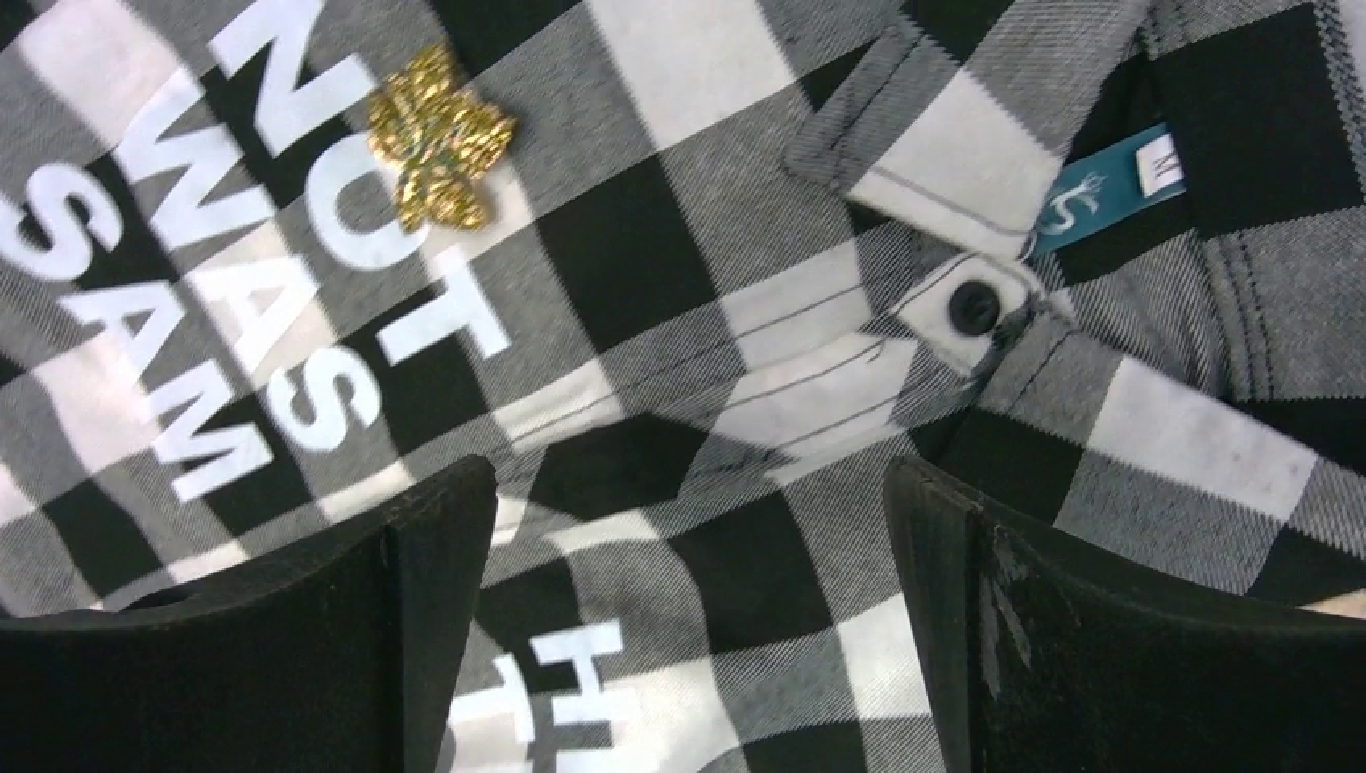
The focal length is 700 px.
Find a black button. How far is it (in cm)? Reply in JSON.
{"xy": [972, 306], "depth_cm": 15.7}
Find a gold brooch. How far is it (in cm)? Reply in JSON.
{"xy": [435, 137], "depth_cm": 17.2}
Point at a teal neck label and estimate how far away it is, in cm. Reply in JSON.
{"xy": [1112, 186], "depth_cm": 14.8}
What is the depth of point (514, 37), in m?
0.16
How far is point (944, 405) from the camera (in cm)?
16.6
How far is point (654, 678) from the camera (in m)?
0.20
